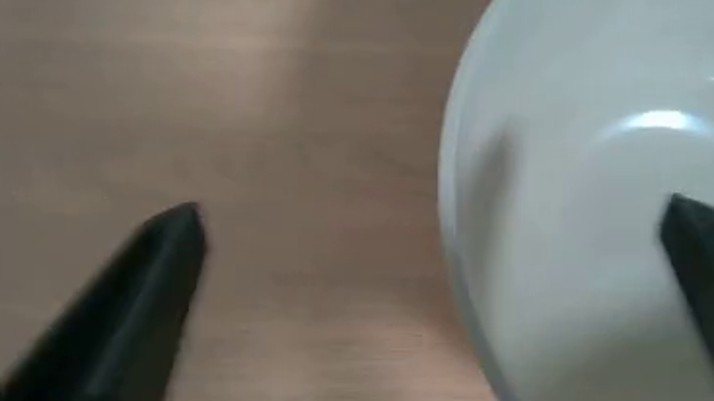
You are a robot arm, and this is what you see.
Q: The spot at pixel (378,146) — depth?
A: The distance between the camera and the spot at pixel (378,146) comes out to 18.2cm.
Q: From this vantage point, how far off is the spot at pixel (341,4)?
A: The spot at pixel (341,4) sits 18.8cm from the camera.
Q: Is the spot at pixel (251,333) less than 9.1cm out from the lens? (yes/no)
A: no
